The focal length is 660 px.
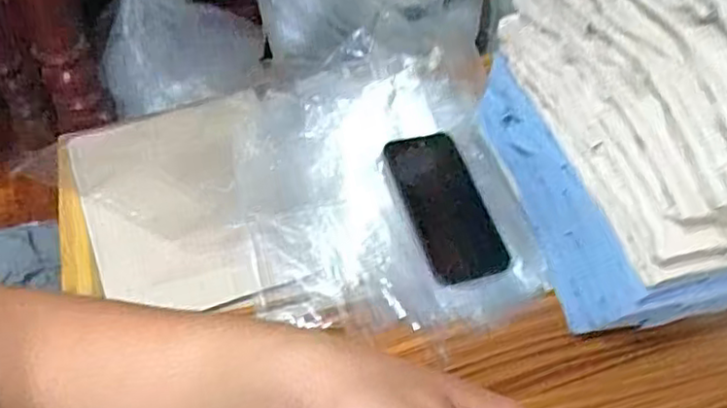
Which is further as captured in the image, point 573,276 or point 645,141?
point 573,276

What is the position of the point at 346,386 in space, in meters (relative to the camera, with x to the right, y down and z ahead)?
(-0.007, 0.079, 0.286)

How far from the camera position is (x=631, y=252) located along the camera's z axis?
50.3 cm

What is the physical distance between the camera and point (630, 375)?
57.4 centimetres

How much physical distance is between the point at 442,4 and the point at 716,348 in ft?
3.48

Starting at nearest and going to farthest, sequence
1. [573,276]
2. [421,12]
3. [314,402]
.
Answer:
1. [314,402]
2. [573,276]
3. [421,12]

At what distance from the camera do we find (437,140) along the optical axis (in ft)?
2.32

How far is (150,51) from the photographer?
171.9 centimetres

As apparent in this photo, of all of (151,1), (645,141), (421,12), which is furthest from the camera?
(151,1)

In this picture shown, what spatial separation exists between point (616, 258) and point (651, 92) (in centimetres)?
13.4

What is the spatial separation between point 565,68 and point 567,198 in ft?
0.37

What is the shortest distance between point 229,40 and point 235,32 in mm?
27

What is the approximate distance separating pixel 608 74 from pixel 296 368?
1.122 feet

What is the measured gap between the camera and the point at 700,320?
603mm

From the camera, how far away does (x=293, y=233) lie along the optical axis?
0.63 meters

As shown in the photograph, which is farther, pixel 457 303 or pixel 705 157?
pixel 457 303

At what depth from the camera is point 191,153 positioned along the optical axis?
2.236 feet

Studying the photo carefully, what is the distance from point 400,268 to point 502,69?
0.21 m

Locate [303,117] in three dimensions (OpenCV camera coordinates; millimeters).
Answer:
(-64, -93, 709)

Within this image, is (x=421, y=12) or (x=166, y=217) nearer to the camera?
(x=166, y=217)

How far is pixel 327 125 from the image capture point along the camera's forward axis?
0.70 metres

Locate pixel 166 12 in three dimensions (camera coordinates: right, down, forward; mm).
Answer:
(-514, -502, 1726)

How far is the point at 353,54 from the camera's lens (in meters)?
0.81
